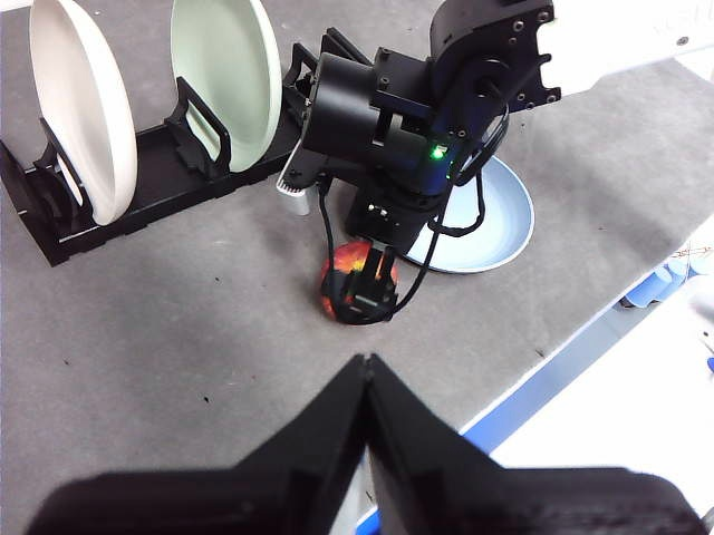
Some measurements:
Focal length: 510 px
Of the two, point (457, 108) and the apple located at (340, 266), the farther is the apple located at (340, 266).
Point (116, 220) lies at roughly 0.495 m from the camera.
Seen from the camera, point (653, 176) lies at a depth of 0.669 m.
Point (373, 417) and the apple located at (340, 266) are 0.356 m apart.
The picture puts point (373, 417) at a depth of 0.105 m.
